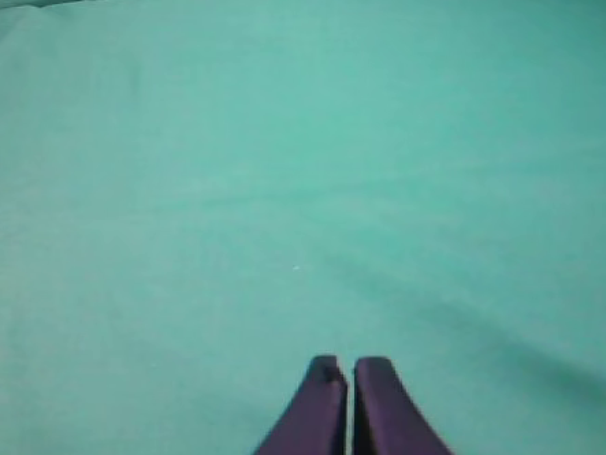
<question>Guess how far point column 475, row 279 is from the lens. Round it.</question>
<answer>~31 centimetres</answer>
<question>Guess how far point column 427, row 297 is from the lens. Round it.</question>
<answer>~31 centimetres</answer>
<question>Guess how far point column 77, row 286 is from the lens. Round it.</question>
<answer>~35 centimetres</answer>
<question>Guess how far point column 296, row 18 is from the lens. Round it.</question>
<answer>~58 centimetres</answer>
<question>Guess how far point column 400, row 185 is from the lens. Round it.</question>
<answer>~38 centimetres</answer>
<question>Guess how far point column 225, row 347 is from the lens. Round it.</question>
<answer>~30 centimetres</answer>
